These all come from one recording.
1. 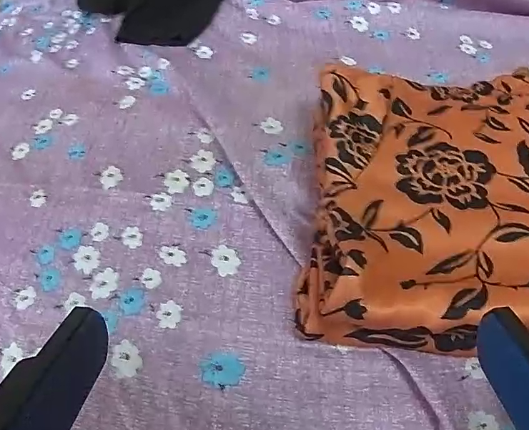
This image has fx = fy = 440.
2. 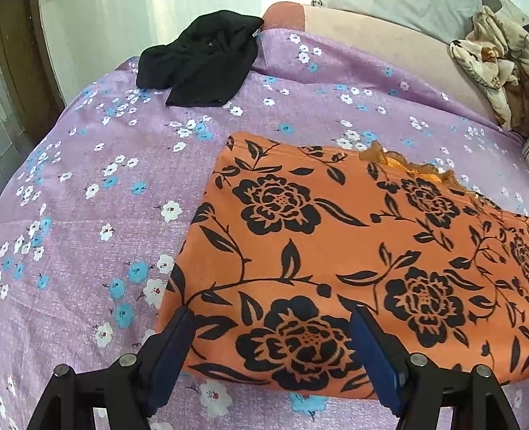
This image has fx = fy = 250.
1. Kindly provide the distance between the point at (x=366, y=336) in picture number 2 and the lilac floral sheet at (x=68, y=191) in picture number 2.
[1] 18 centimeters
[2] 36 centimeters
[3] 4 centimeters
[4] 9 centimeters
[2] 36 centimeters
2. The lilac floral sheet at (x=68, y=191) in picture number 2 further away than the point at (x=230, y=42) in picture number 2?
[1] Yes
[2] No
[2] No
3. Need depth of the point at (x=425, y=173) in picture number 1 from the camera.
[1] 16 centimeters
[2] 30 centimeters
[2] 30 centimeters
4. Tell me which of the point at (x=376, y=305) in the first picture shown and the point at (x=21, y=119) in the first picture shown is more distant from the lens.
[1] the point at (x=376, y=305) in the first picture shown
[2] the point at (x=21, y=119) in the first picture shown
[2] the point at (x=21, y=119) in the first picture shown
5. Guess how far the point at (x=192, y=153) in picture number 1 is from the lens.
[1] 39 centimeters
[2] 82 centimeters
[1] 39 centimeters
